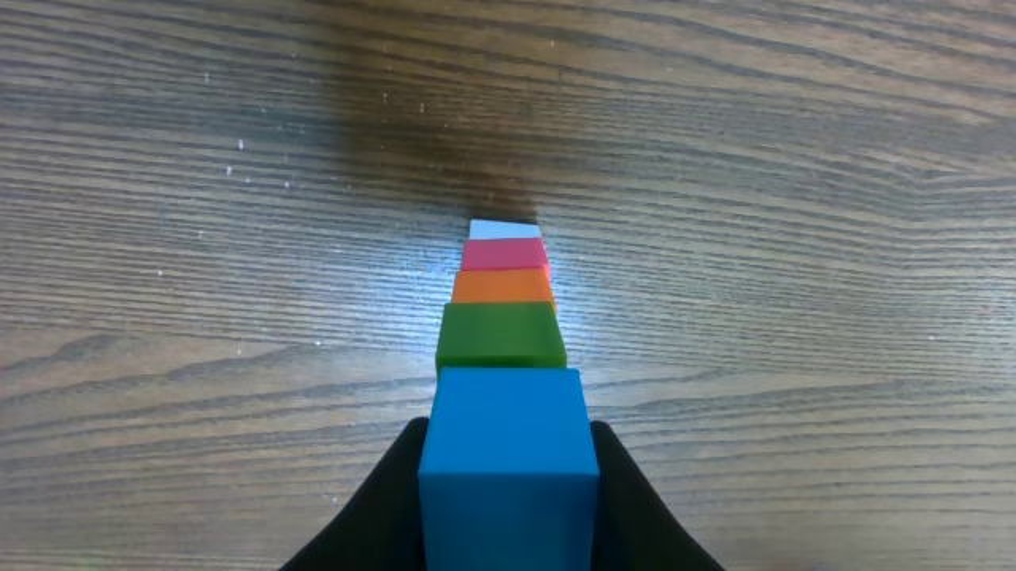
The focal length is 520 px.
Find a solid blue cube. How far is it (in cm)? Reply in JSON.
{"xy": [510, 470], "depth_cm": 7.7}
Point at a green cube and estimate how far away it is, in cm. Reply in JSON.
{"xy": [496, 333], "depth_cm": 11.1}
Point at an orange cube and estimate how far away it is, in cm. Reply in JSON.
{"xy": [502, 286], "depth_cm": 13.3}
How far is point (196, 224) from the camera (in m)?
0.192
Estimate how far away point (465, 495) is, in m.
0.078
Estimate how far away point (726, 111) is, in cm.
18.4
